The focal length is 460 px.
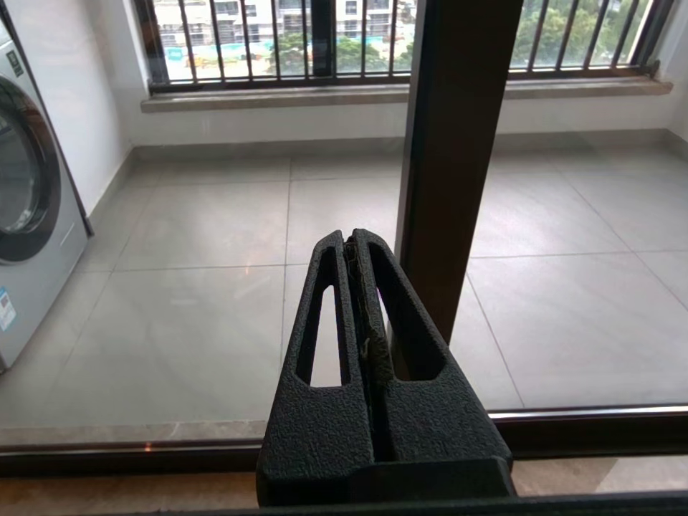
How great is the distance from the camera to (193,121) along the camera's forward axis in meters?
2.168

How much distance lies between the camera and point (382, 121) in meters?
2.156

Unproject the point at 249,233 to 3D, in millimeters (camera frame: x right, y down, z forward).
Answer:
(-371, -92, 1738)

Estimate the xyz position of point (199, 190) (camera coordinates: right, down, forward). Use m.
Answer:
(-0.620, -0.288, 1.910)

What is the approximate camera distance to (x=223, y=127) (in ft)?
7.195

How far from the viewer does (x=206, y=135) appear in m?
2.210

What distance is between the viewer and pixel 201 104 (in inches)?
83.15

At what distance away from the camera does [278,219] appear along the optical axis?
179.8 cm

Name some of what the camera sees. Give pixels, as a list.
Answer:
- floor track (605, 430)

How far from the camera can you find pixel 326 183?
6.351 feet

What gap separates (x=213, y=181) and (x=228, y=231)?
0.320 meters

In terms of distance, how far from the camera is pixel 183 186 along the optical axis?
75.69 inches
